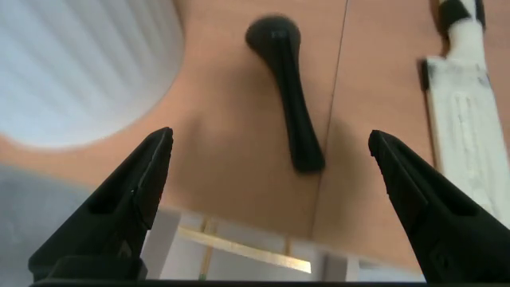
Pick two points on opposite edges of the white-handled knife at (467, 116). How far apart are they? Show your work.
Physical size: about 4.9 cm
Edge pixels: (429, 123), (497, 112)
Apparent size = sqrt((497 - 429)^2 + (123 - 112)^2) = 69 px
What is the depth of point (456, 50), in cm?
19.6
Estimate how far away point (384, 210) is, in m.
0.156
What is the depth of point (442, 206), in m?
0.078
